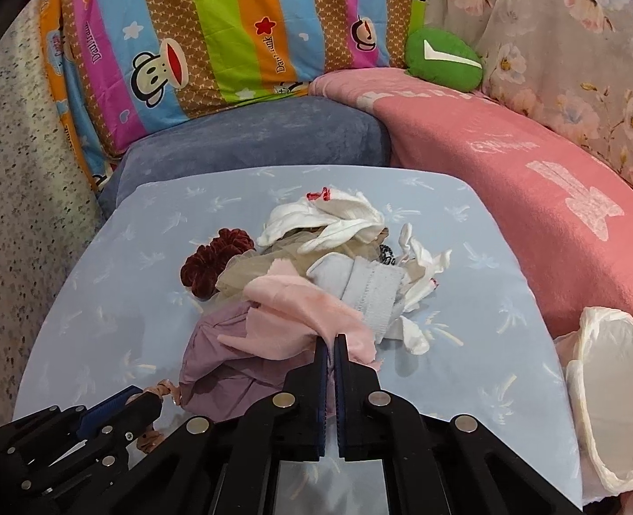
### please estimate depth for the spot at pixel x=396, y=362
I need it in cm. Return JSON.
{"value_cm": 21}

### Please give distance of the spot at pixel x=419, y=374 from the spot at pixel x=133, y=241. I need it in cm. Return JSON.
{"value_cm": 41}

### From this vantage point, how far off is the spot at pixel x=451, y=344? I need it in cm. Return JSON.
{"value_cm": 22}

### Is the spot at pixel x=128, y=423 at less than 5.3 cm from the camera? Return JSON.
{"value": false}

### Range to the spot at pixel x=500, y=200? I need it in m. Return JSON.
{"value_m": 0.40}

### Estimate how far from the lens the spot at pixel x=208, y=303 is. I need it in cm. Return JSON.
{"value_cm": 26}

